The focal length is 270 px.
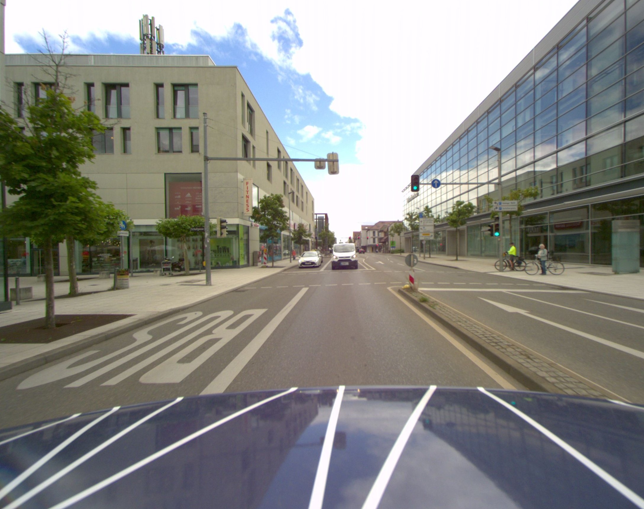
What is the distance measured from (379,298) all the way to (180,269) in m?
18.6

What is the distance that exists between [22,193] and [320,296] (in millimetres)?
7534

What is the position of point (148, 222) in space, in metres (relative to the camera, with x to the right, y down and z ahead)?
(-13.77, -2.60, 22.85)

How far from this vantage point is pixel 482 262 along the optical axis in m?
23.6

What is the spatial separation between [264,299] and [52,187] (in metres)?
5.84

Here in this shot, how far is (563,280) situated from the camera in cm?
1212

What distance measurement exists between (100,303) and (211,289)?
3639 mm

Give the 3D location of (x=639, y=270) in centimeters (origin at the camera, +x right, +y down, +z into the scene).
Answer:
(1768, 88, 1363)

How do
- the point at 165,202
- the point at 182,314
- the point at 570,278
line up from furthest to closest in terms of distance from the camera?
the point at 165,202 > the point at 570,278 > the point at 182,314

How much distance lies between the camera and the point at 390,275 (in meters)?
15.3

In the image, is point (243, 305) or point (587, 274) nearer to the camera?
point (243, 305)

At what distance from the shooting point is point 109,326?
6411 millimetres

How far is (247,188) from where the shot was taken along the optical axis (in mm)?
23099

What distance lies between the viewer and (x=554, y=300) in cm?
799

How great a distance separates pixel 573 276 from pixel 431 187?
8.72 m

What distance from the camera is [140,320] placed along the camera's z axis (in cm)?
701

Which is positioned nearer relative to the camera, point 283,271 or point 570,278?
point 570,278

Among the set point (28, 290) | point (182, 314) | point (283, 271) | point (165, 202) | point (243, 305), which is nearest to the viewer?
point (182, 314)

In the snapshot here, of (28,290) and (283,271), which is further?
(283,271)

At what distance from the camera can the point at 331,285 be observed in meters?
12.2

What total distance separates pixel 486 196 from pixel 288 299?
713 inches

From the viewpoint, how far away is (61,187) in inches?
204

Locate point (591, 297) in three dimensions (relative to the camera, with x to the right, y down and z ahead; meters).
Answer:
(9.16, 1.46, 8.45)
